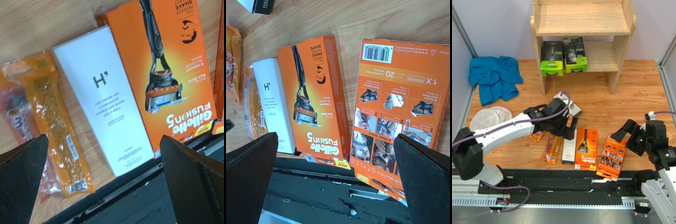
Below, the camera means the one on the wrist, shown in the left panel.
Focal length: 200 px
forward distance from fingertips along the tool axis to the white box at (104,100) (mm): 66
